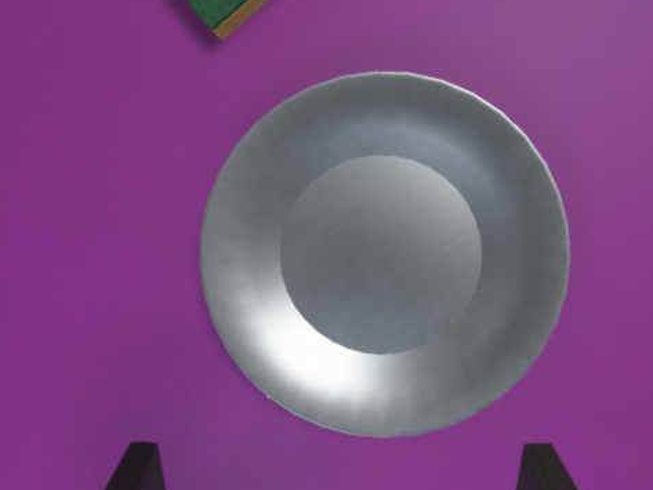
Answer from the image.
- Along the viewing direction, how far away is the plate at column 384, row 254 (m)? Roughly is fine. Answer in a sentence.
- Looking through the camera, the plate at column 384, row 254 is about 0.39 m away.
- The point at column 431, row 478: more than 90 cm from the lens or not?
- No.
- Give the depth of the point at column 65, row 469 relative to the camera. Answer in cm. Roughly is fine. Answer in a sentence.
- The point at column 65, row 469 is at a depth of 43 cm.
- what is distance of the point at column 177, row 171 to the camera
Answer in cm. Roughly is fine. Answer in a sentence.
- The estimated depth of the point at column 177, row 171 from the camera is 40 cm.
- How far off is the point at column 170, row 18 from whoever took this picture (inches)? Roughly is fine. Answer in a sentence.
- The distance between the lens and the point at column 170, row 18 is 15 in.
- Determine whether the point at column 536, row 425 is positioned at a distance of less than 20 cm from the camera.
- No.
